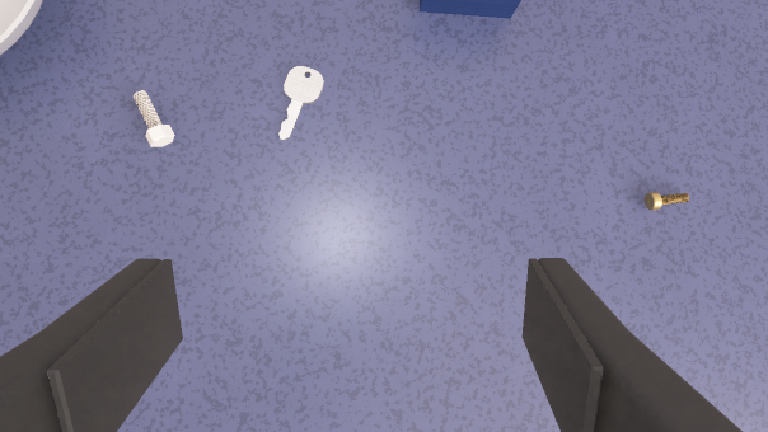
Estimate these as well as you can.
the bolt seen at (x=153, y=121) from gripper fingertips	230 millimeters
gripper line to the spot at (x=183, y=427), vertical (wrist cam)	146 millimeters down
planar gripper move to the key	51 millimeters to the left and 19 millimeters up
jaw tip to the bolt seen at (x=659, y=200) distance	260 millimeters
required lateral move for the spot at (x=183, y=427)	left
the spot at (x=60, y=159) side-to-side offset from the jaws	184 millimeters to the left
the spot at (x=417, y=257) L-R distance from jaws	21 millimeters to the right
